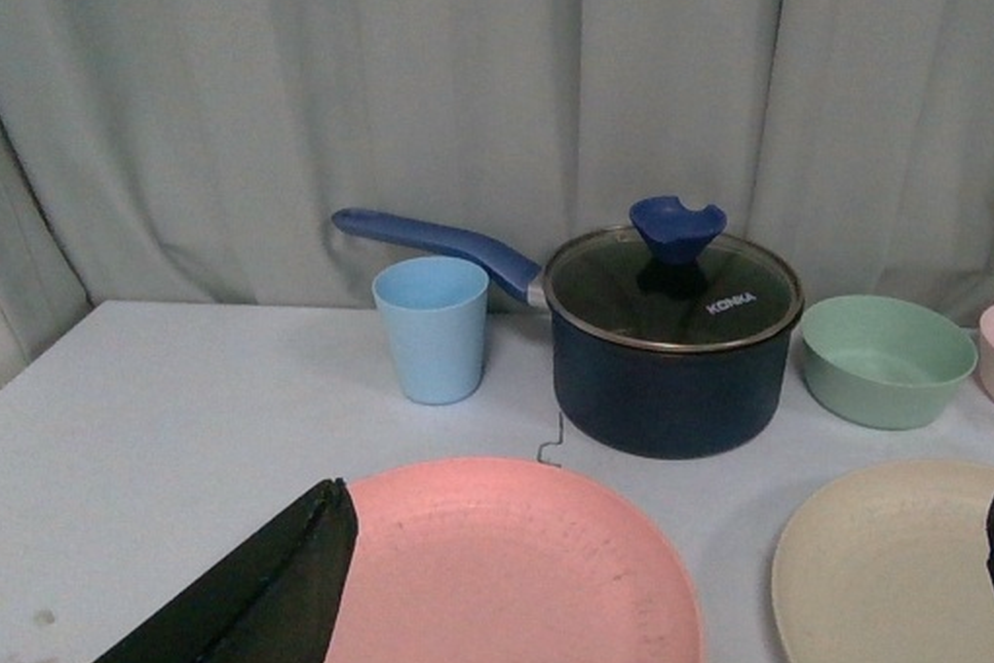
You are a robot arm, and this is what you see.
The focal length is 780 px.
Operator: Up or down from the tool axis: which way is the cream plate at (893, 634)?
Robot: Down.
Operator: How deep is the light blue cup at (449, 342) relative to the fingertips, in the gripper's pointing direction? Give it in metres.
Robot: 0.358 metres.
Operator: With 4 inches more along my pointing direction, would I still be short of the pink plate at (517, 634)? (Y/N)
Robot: Y.
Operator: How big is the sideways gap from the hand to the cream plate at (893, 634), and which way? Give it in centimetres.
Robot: 14.3 centimetres to the right.
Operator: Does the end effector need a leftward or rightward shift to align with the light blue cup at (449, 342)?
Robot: Left.
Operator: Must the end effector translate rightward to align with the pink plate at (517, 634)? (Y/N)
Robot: N.
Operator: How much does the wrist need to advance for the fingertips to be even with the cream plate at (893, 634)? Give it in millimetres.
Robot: 174 millimetres.
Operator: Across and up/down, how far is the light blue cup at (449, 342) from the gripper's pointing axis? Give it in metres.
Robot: 0.097 metres to the left and 0.196 metres down.
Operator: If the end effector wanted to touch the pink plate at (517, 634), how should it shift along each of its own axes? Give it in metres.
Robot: 0.041 metres to the left, 0.251 metres down and 0.175 metres forward.
